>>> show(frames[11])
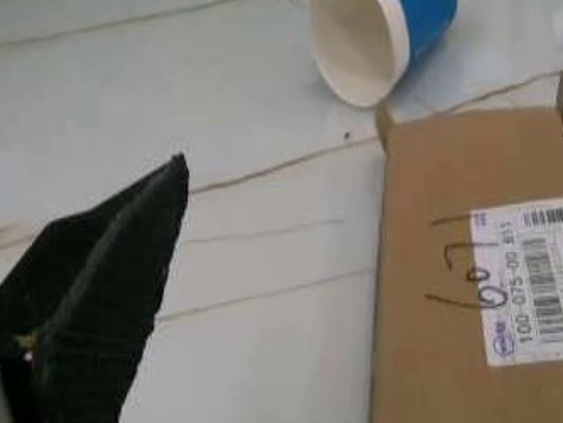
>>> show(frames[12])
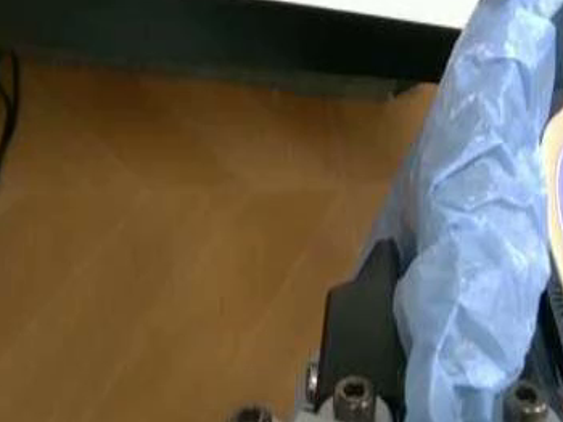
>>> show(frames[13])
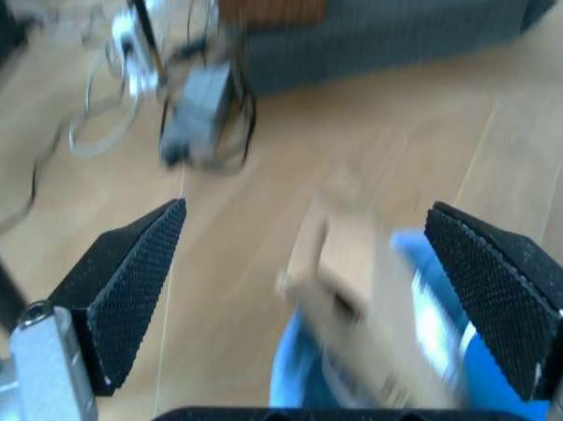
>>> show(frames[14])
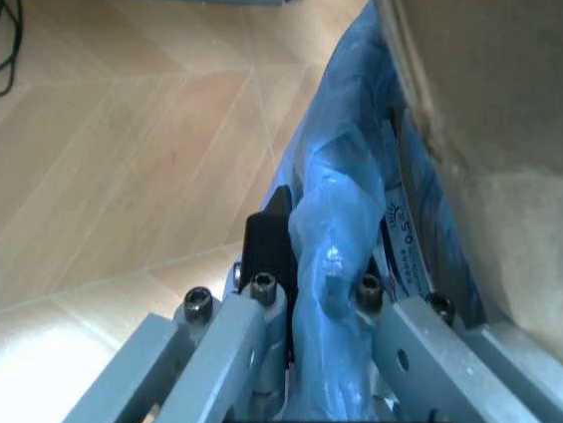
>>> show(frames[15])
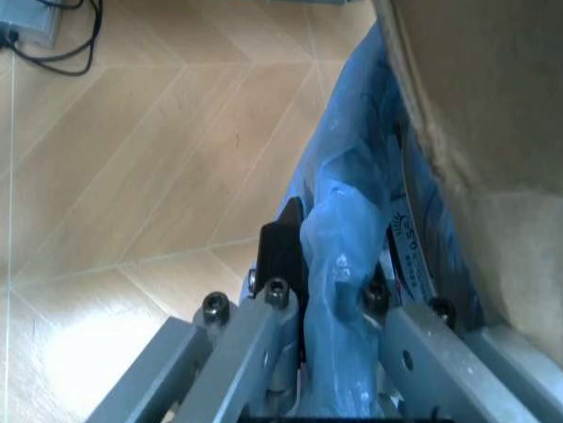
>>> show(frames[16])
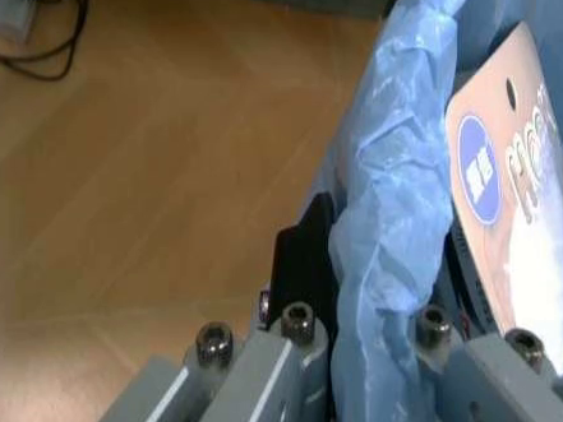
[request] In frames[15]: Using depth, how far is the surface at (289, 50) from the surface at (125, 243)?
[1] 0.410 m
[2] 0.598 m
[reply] 2
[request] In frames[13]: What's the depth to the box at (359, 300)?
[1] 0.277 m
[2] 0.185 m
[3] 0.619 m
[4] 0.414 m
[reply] 2
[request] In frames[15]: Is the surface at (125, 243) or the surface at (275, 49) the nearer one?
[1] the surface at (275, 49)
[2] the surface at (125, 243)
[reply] 2
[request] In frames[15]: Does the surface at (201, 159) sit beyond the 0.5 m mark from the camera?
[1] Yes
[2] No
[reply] 1
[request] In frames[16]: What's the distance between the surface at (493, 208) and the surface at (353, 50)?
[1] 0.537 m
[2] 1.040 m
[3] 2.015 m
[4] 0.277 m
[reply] 2
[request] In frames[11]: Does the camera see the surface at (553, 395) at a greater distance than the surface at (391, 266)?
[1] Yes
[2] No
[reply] 2
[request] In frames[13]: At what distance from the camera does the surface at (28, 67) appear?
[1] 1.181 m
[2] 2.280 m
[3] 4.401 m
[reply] 1
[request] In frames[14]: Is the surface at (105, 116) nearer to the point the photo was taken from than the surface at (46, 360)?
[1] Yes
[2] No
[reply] 2
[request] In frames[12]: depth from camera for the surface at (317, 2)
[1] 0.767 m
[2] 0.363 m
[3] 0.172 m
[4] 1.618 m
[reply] 3
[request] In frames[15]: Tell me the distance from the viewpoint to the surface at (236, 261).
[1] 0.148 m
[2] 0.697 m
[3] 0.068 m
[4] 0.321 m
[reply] 2
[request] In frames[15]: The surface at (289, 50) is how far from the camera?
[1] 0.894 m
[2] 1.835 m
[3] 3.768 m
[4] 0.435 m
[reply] 1
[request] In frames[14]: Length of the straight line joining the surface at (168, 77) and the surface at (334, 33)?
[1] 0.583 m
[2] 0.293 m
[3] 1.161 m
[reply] 1
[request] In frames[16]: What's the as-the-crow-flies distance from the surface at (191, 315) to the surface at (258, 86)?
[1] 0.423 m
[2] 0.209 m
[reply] 1
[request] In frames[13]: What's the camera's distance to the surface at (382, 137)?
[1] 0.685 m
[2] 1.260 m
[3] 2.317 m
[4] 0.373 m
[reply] 1
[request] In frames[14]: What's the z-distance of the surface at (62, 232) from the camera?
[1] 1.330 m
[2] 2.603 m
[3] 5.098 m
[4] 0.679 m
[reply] 4
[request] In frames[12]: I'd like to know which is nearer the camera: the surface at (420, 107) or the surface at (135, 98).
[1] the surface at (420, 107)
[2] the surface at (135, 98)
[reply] 2
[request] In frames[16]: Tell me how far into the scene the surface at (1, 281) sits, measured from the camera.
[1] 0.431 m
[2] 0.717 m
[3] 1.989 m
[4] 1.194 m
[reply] 2
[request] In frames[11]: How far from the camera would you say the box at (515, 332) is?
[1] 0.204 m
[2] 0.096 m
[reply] 1
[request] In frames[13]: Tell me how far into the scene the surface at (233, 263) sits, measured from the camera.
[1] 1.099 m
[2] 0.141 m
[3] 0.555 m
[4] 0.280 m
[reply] 3
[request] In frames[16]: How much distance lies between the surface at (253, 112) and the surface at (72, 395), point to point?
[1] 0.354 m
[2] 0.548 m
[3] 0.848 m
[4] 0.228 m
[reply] 2
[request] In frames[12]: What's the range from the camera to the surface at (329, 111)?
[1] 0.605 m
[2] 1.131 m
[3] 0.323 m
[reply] 2
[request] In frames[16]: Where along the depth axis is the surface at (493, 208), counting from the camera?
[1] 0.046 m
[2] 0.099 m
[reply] 2
